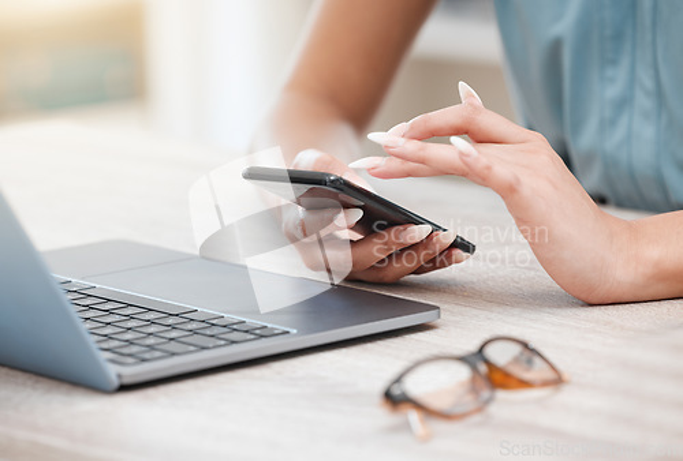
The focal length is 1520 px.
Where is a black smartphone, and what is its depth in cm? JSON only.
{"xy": [340, 197], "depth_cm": 99.1}
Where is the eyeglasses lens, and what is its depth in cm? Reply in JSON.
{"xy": [447, 386], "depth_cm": 82.1}
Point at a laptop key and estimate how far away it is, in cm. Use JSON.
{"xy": [140, 302], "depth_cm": 97.5}
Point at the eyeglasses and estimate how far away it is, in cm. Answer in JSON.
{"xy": [467, 381], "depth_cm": 82.9}
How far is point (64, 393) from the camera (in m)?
0.852
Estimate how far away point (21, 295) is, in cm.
84.5
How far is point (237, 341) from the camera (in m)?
0.897
